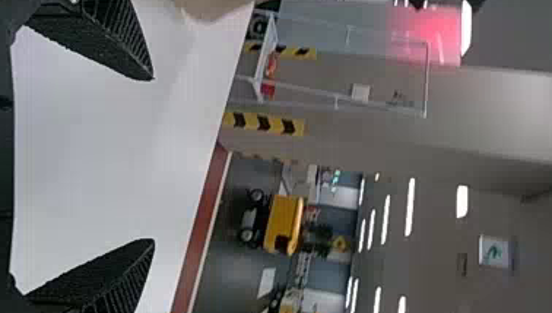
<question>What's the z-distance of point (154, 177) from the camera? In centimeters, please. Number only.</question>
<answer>46.0</answer>
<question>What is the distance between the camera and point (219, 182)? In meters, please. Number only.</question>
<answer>3.146</answer>
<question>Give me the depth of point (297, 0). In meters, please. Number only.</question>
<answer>2.696</answer>
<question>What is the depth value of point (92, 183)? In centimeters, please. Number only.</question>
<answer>34.6</answer>
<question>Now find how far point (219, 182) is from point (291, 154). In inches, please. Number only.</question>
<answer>32.4</answer>
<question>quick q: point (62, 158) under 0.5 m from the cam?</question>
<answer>Yep.</answer>
